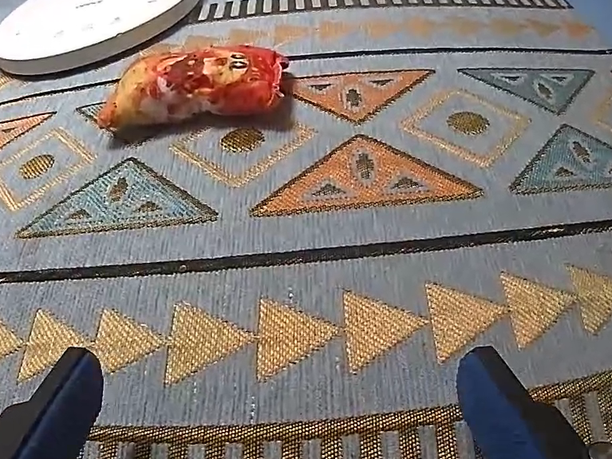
Operator: How long is the orange snack packet from one end to the other?
Robot: about 76 millimetres
Operator: Depth of the orange snack packet from the viewer?
Robot: about 204 millimetres
